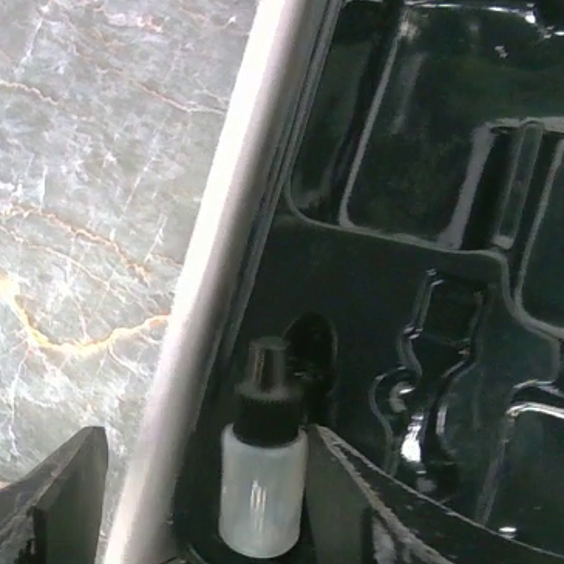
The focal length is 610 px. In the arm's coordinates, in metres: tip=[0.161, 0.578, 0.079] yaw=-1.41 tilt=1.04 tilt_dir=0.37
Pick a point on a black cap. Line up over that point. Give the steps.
Black cap: at (268, 396)
Going straight down, the gripper lands at: (218, 442)
Error right in the picture ≈ 0.015 m
Error up in the picture ≈ 0.011 m
Picture right, in the arm's axes = (cos(yaw), sin(yaw)) = (cos(-1.41), sin(-1.41)) = (0.160, -0.987)
Picture up, in the arm's axes = (-sin(yaw), cos(yaw)) = (0.987, 0.160)
Move = error right × picture right + error up × picture up = 0.015 × (0.160, -0.987) + 0.011 × (0.987, 0.160) = (0.013, -0.013) m
Target = tip + move = (0.161, 0.578) + (0.013, -0.013) = (0.174, 0.565) m
Length of the move = √(0.013² + (-0.013)²) = 0.018 m
Lined up already (within 0.02 m)? 0.018 < 0.02, so yes
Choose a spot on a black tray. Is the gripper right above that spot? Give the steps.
Black tray: at (481, 263)
Going straight down, the gripper lands at: (218, 442)
Error right in the picture ≈ 0.065 m
Error up in the picture ≈ 0.041 m
Picture right, in the arm's axes = (cos(yaw), sin(yaw)) = (cos(-1.41), sin(-1.41)) = (0.160, -0.987)
Picture up, in the arm's axes = (-sin(yaw), cos(yaw)) = (0.987, 0.160)
Move = error right × picture right + error up × picture up = 0.065 × (0.160, -0.987) + 0.041 × (0.987, 0.160) = (0.051, -0.058) m
Target = tip + move = (0.161, 0.578) + (0.051, -0.058) = (0.212, 0.520) m
Length of the move = √(0.051² + (-0.058)²) = 0.077 m
Lined up (within 0.02 m)? 0.077 ≥ 0.02, so no
